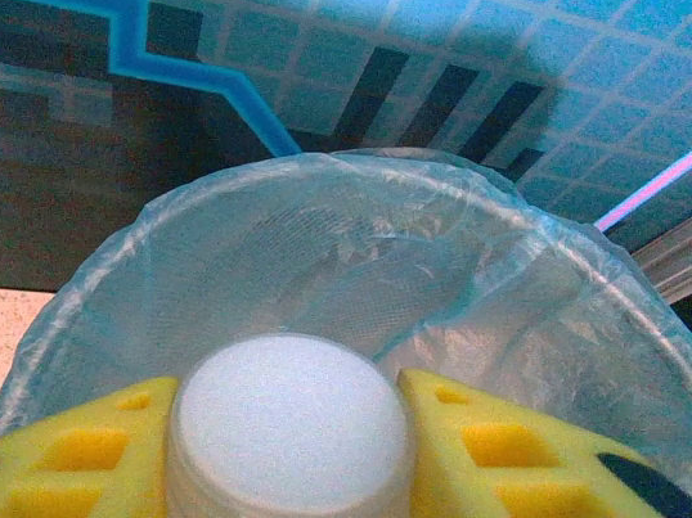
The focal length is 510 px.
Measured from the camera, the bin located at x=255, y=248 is 23cm away.
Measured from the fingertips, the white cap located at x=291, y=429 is 2cm away.
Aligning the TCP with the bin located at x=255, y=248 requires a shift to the left.
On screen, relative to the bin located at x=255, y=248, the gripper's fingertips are lower.
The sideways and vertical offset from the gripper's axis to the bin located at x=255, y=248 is 1cm left and 4cm down.
